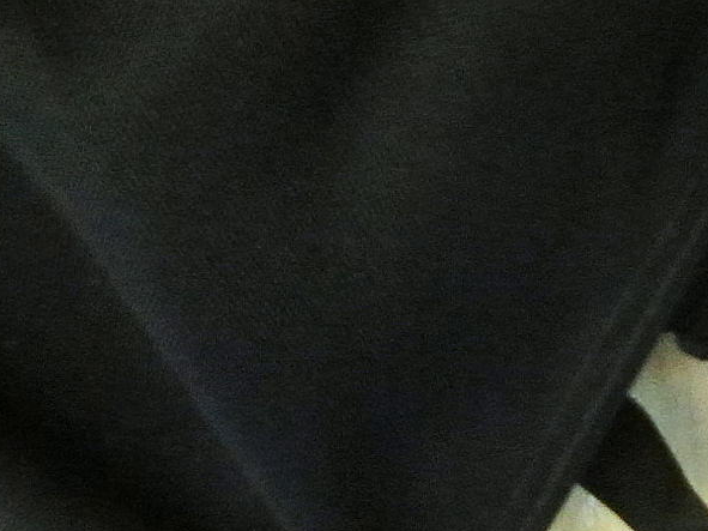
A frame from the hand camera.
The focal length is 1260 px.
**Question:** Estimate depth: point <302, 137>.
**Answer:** 0.167 metres

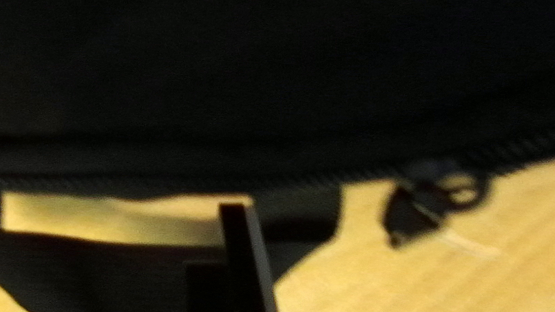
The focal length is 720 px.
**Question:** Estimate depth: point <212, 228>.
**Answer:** 0.216 metres

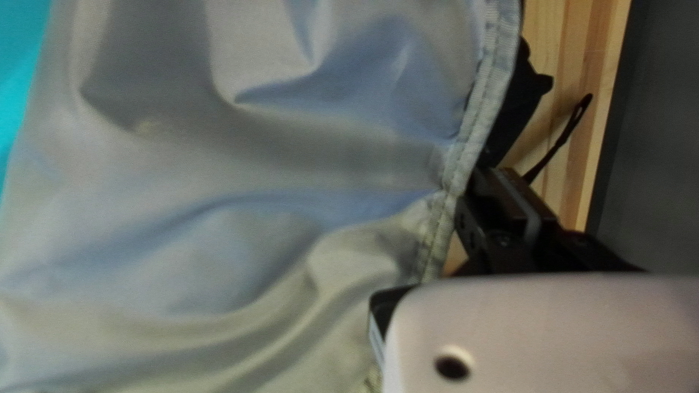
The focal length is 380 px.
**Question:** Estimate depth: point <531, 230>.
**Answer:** 0.127 metres

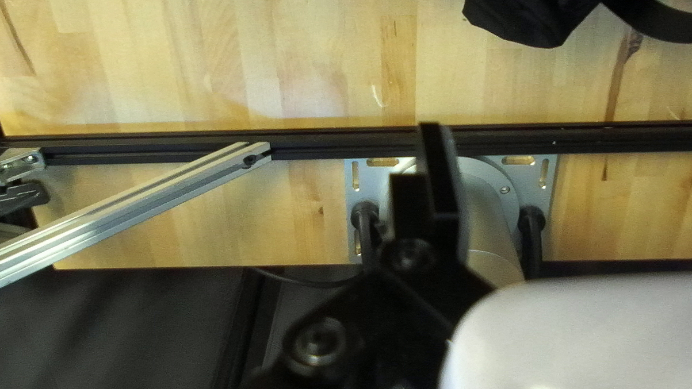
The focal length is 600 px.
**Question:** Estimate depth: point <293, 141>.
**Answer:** 0.513 metres

